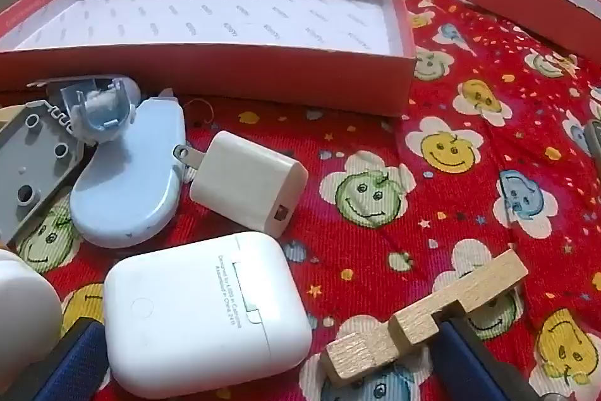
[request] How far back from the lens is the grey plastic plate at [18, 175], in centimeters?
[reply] Approx. 13.8 cm.
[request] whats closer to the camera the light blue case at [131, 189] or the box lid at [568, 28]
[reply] The light blue case.
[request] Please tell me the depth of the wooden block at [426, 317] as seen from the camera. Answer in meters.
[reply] Approx. 0.102 m.
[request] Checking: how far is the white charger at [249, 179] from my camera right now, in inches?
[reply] Approx. 4.6 in.
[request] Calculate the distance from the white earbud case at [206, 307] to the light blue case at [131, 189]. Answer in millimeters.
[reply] Approx. 57 mm.
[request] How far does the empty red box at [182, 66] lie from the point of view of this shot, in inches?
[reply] Approx. 6.5 in.
